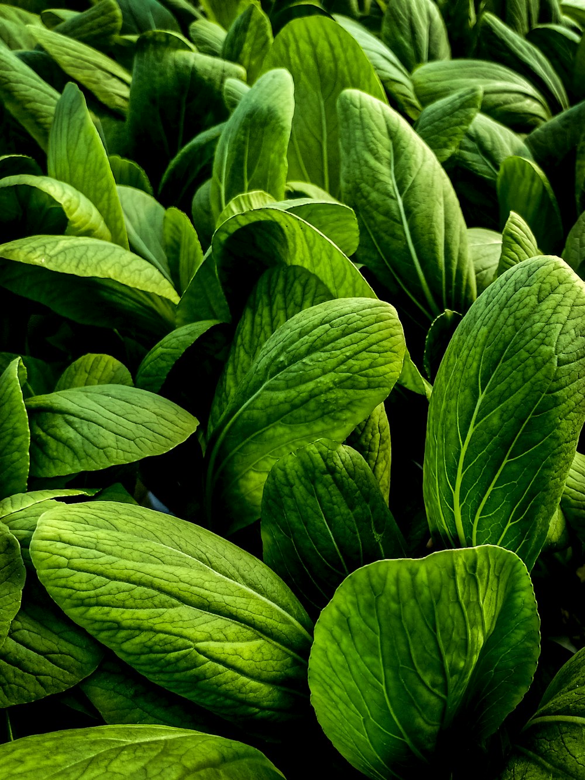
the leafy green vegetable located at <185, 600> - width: 6.5 centimetres
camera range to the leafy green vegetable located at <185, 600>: 45.6 centimetres
